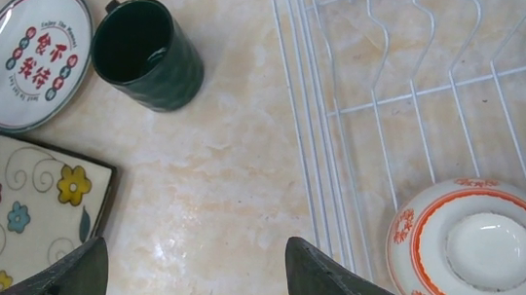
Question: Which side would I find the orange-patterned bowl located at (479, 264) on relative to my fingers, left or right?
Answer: right

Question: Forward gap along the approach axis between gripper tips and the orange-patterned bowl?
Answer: 4.5cm

